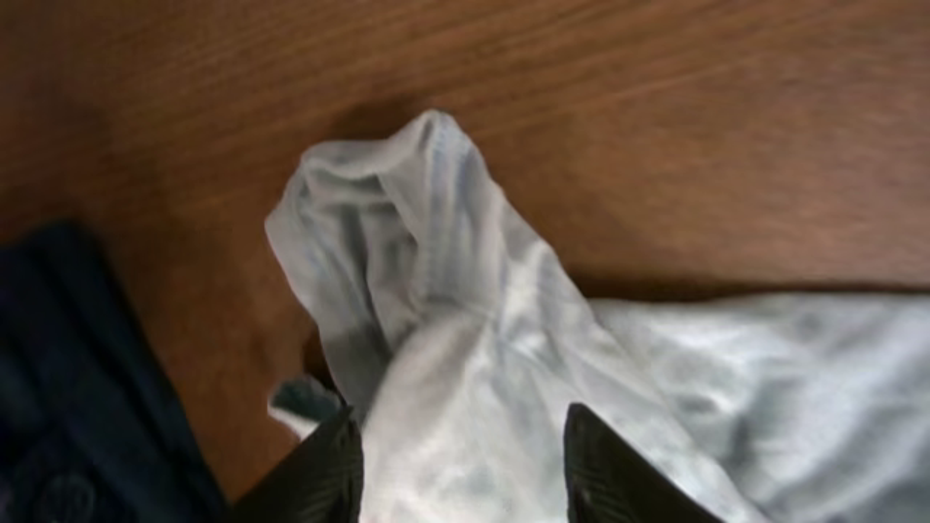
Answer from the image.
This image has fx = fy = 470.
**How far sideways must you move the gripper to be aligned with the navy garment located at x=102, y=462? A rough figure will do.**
5 inches to the left

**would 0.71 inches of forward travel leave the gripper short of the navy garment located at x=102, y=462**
yep

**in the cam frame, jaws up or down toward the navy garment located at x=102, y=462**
down

